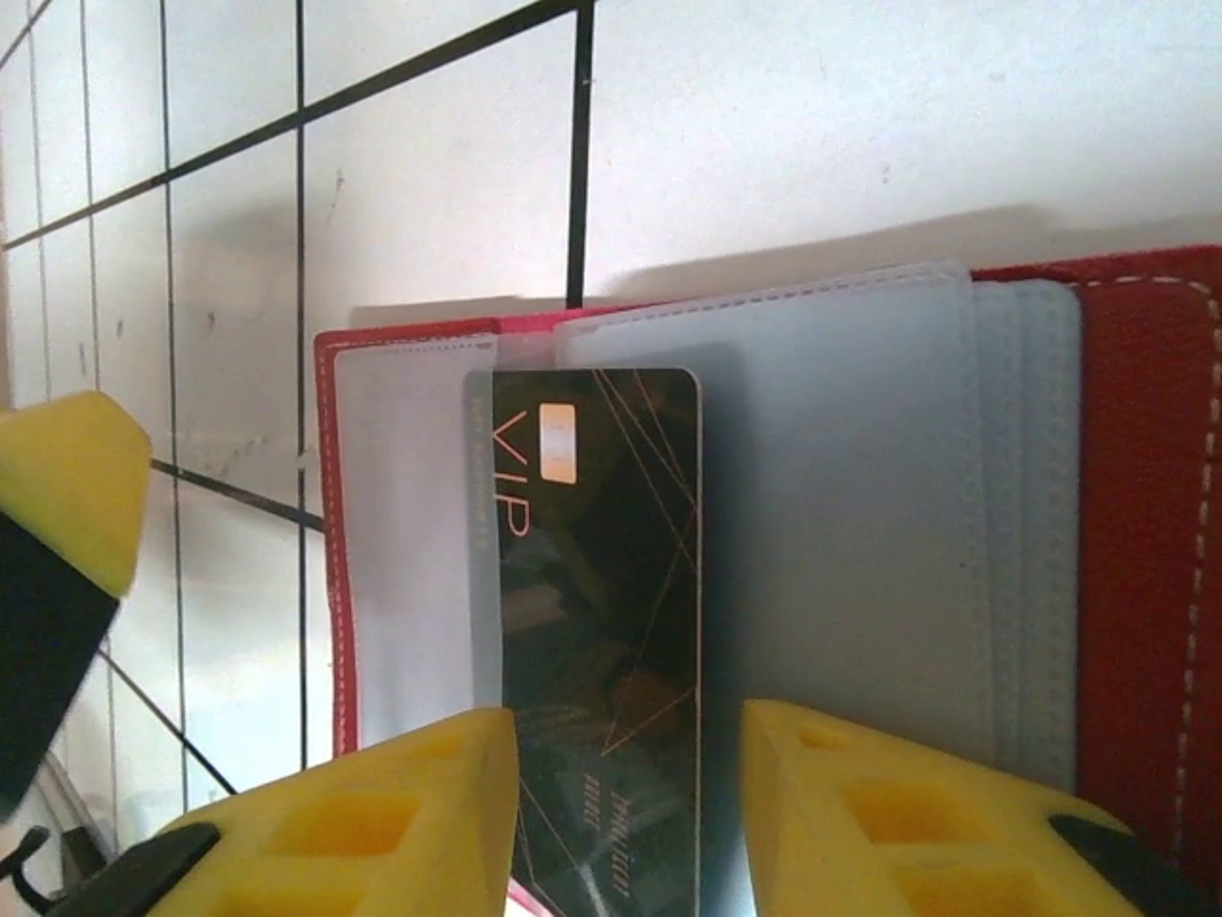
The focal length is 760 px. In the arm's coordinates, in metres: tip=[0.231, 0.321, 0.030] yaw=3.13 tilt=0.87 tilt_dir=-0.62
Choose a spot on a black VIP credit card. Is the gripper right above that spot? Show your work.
Black VIP credit card: pixel (596, 575)
Going straight down, the gripper lands at: (669, 727)
Error right in the image ≈ -0.011 m
Error up in the image ≈ 0.019 m
Image right, in the arm's axes = (cos(yaw), sin(yaw)) = (cos(3.13), sin(3.13)) = (-1.000, 0.012)
Image up, in the arm's axes = (-sin(yaw), cos(yaw)) = (-0.012, -1.000)
Move = error right × image right + error up × image up = -0.011 × (-1.000, 0.012) + 0.019 × (-0.012, -1.000) = (0.011, -0.019) m
New position = tip + move = (0.231, 0.321) + (0.011, -0.019) = (0.242, 0.302) m
Distance to move = √(0.011² + (-0.019)²) = 0.022 m
Lined up (within 0.02 m)? 0.022 ≥ 0.02, so no
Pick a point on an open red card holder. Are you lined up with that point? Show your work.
Open red card holder: pixel (1146, 575)
Going straight down, the gripper lands at: (669, 727)
Error right in the image ≈ 0.051 m
Error up in the image ≈ 0.024 m
Image right, in the arm's axes = (cos(yaw), sin(yaw)) = (cos(3.13), sin(3.13)) = (-1.000, 0.012)
Image up, in the arm's axes = (-sin(yaw), cos(yaw)) = (-0.012, -1.000)
Move = error right × image right + error up × image up = 0.051 × (-1.000, 0.012) + 0.024 × (-0.012, -1.000) = (-0.051, -0.023) m
New position = tip + move = (0.231, 0.321) + (-0.051, -0.023) = (0.180, 0.298) m
Distance to move = √((-0.051)² + (-0.023)²) = 0.056 m
Lined up (within 0.02 m)? 0.056 ≥ 0.02, so no
